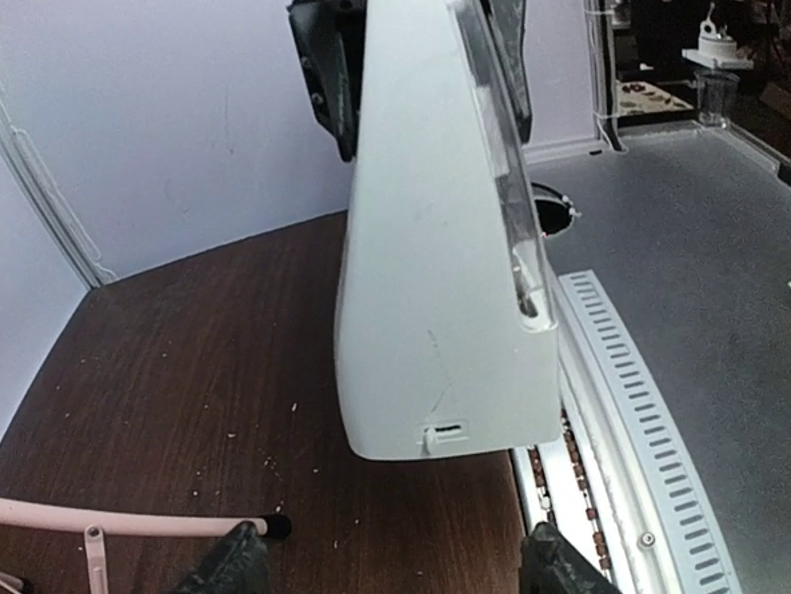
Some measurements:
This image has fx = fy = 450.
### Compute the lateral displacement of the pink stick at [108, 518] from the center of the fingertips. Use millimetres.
160 millimetres left, roughly.

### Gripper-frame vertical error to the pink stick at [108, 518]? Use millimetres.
Go 101 millimetres down.

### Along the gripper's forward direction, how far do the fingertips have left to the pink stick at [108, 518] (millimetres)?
Looks like 72 millimetres.

